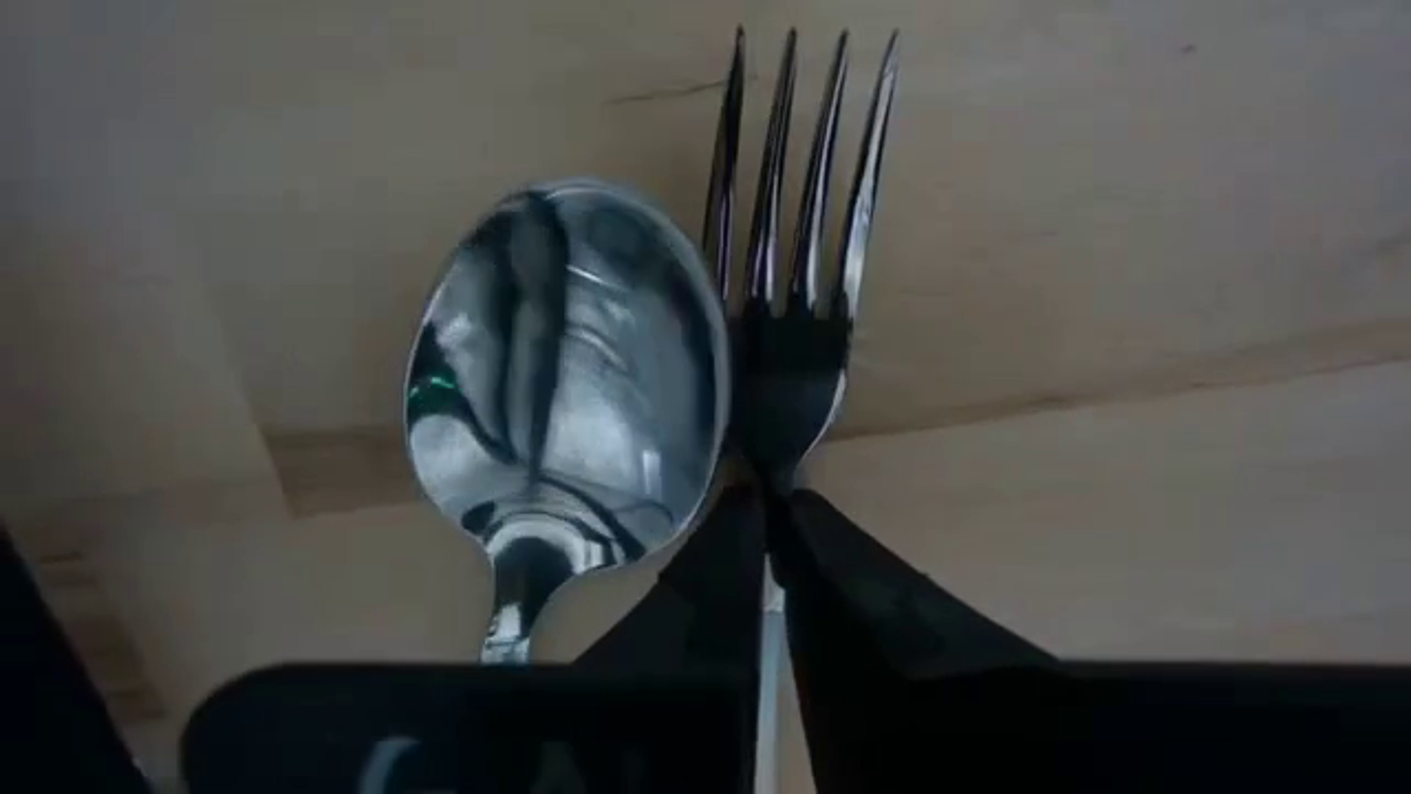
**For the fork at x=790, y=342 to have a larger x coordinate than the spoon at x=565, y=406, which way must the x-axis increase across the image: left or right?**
Right

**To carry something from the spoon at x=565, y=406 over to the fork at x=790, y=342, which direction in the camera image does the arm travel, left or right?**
Right

